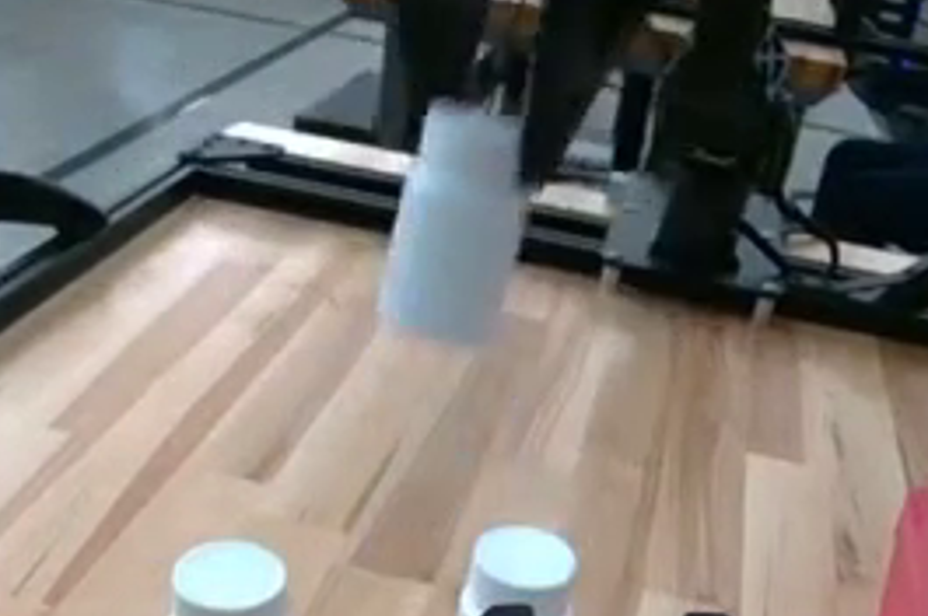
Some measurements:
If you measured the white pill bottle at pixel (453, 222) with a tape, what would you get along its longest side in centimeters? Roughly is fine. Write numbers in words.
seven centimetres
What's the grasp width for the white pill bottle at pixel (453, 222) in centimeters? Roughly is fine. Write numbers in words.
four centimetres
